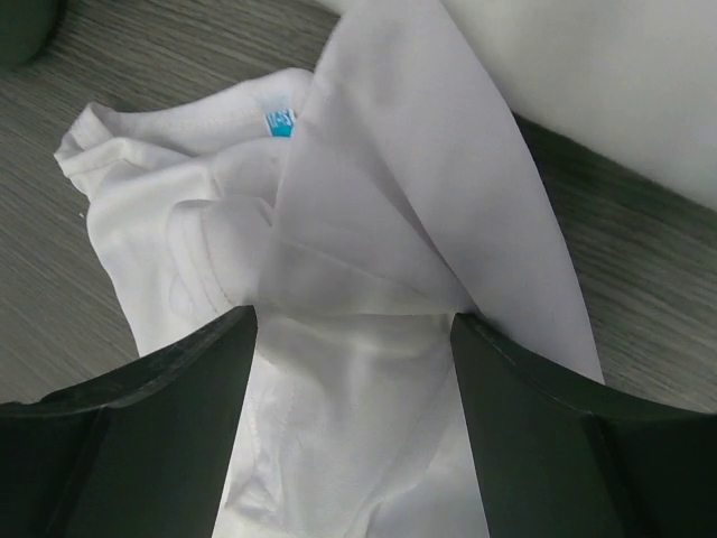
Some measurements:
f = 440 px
- the small blue tag seen at <280, 121> z-depth: 15 centimetres
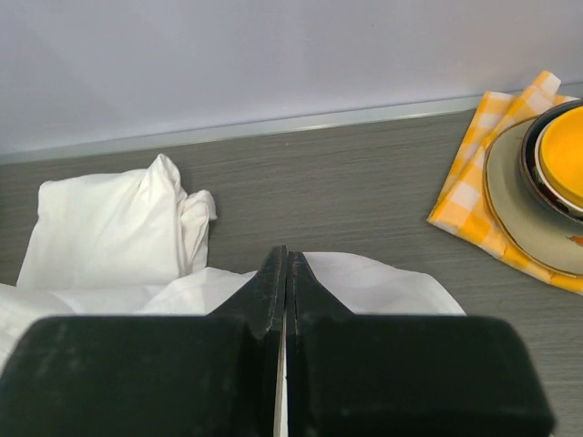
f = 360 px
- the spot at <176, 385> z-depth: 3 centimetres
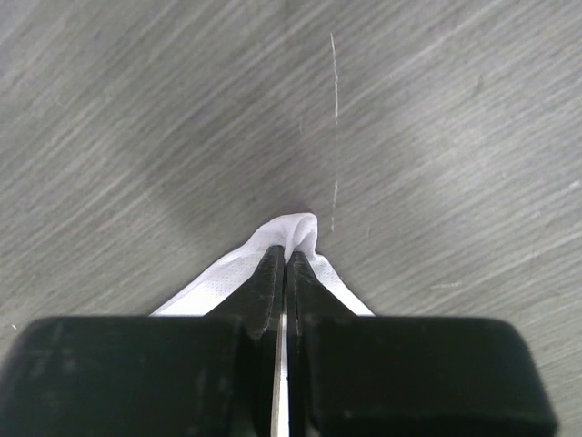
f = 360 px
- the pinched fabric seen at <296, 232> z-depth: 14 centimetres
